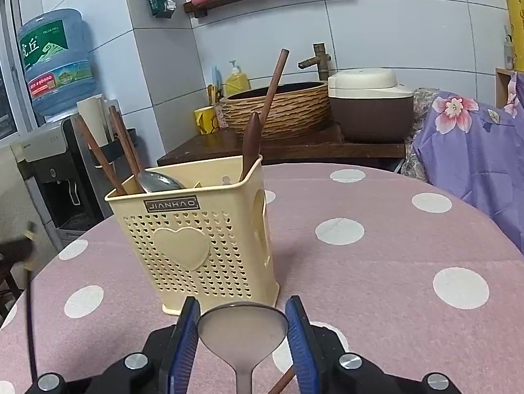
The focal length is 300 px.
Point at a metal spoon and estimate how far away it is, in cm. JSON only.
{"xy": [151, 181], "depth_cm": 26.1}
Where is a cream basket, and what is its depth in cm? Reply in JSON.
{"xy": [199, 242], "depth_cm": 25.7}
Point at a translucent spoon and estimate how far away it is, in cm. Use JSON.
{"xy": [240, 333], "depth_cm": 12.2}
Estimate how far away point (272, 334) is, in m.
0.12
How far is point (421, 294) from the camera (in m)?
0.28
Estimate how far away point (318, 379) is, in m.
0.07
